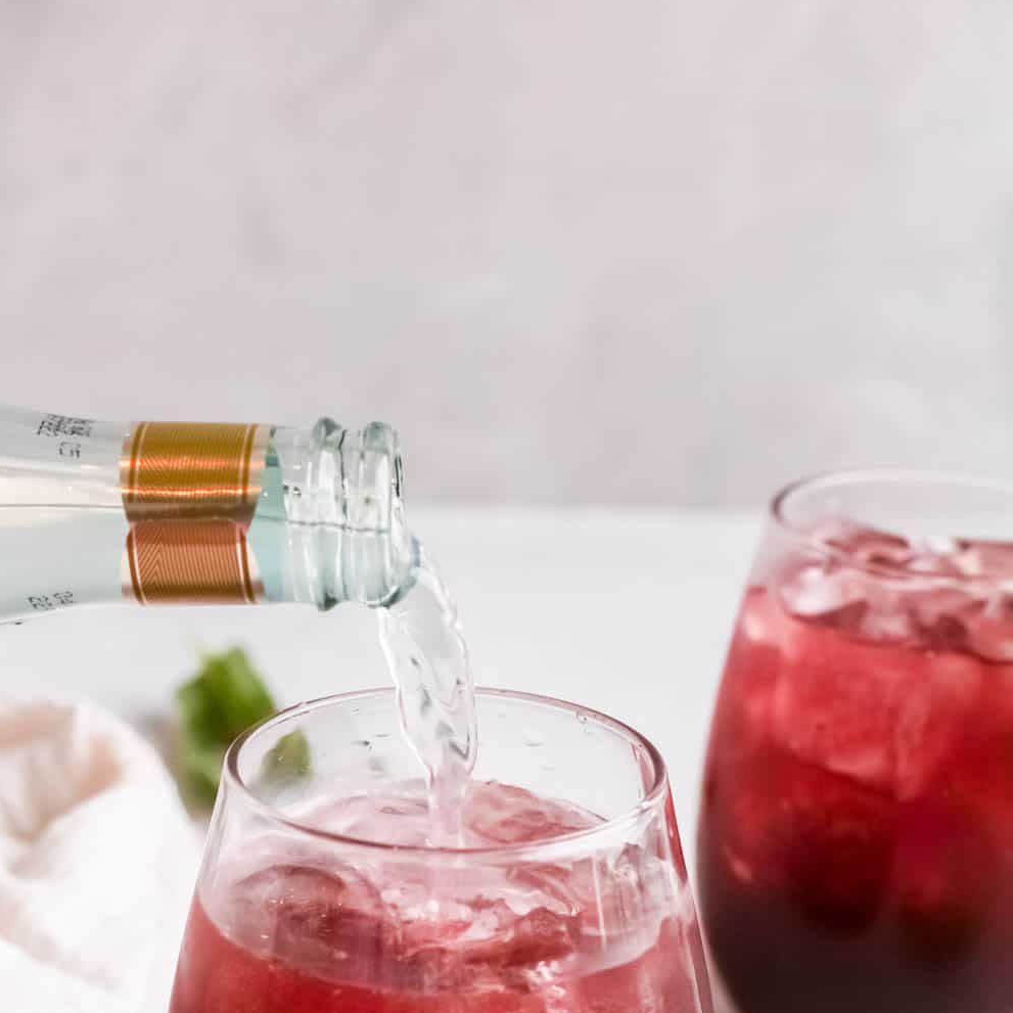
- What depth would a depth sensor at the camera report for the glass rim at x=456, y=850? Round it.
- 48cm
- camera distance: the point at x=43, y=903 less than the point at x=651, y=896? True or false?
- false
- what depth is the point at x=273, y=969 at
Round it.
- 50cm
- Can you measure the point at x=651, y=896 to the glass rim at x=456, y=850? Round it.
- 4cm
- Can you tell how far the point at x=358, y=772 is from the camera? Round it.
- 54cm
